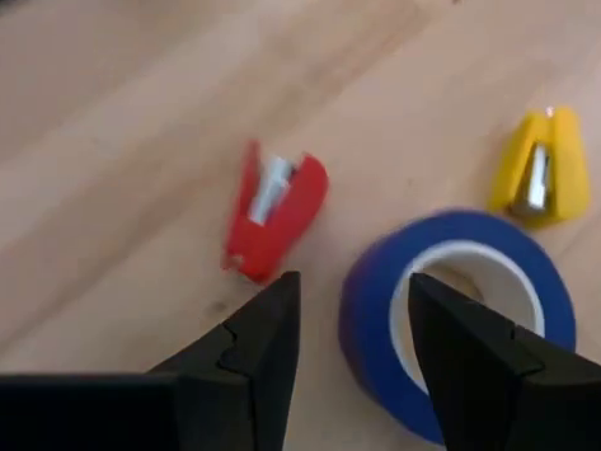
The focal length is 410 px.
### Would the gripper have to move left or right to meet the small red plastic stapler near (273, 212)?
Left

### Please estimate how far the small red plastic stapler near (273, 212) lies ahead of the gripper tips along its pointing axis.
Roughly 12 millimetres

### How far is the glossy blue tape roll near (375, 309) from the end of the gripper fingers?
Roughly 6 millimetres

